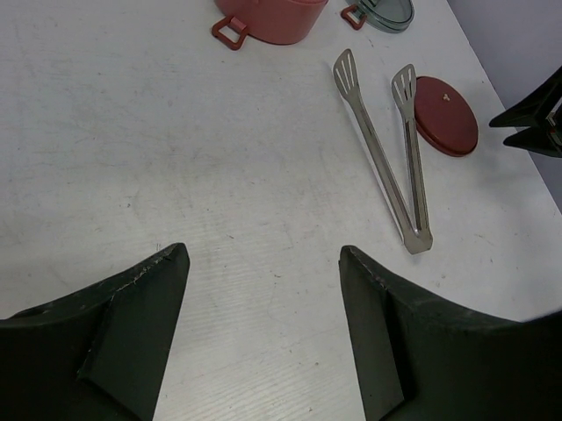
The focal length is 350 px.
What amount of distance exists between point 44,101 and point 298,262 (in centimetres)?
27.3

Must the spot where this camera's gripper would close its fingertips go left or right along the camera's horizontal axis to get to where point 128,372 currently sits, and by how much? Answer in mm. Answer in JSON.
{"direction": "left", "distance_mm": 35}

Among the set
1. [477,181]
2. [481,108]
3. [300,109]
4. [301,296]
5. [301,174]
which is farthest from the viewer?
[481,108]

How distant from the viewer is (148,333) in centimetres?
10.8

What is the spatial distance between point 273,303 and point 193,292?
7.4 cm

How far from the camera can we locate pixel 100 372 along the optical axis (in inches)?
3.11

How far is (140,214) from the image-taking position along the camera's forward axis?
29.8 cm

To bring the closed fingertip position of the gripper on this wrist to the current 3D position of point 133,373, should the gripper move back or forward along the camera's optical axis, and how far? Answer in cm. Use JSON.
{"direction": "back", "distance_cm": 5.2}

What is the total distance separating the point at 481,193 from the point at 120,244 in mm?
489

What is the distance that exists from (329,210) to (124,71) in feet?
0.838

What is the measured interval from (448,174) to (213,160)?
34.0 centimetres

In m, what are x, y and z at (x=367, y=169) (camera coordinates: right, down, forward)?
(0.116, -0.055, 0.428)

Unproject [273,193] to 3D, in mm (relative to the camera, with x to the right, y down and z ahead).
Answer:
(-1, -21, 360)

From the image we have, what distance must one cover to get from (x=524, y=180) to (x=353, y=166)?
34.8cm

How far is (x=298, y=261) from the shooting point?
1.125 ft

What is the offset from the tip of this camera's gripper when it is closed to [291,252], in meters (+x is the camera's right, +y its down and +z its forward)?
(0.022, 0.021, 0.195)

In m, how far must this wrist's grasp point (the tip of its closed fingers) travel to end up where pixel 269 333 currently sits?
0.181

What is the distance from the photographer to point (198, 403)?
265 millimetres

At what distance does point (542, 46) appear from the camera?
0.610m

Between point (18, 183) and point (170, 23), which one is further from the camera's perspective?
point (170, 23)

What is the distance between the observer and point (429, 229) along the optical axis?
1.328 ft

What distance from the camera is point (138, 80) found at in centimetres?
34.4

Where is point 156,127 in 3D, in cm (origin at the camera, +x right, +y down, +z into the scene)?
(-11.4, -8.4, 33.4)

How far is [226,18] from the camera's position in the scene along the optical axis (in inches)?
16.14

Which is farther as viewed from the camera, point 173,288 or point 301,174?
point 301,174

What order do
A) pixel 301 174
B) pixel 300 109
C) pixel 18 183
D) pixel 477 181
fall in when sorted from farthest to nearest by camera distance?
pixel 477 181 → pixel 300 109 → pixel 301 174 → pixel 18 183

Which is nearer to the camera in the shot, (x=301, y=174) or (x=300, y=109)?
(x=301, y=174)
